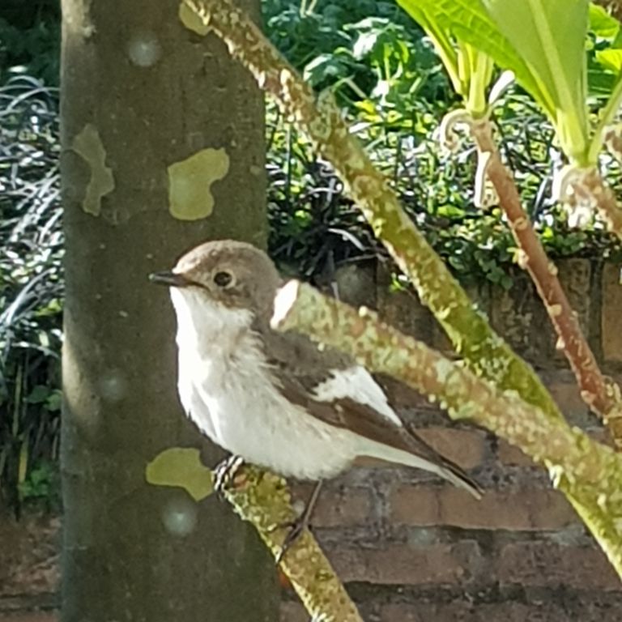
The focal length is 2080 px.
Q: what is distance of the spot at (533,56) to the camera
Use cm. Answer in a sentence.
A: Looking through the camera, the spot at (533,56) is about 48.3 cm away.
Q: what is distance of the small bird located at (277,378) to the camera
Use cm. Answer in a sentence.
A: Looking through the camera, the small bird located at (277,378) is about 67.3 cm away.
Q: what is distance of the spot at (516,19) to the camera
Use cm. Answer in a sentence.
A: Looking through the camera, the spot at (516,19) is about 48.1 cm away.
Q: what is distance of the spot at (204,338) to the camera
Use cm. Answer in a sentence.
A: Looking through the camera, the spot at (204,338) is about 68.7 cm away.
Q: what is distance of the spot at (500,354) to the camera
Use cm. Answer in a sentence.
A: Looking through the camera, the spot at (500,354) is about 51.3 cm away.
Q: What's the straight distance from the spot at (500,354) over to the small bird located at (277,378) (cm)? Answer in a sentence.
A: The real-world distance between the spot at (500,354) and the small bird located at (277,378) is approximately 17.0 cm.
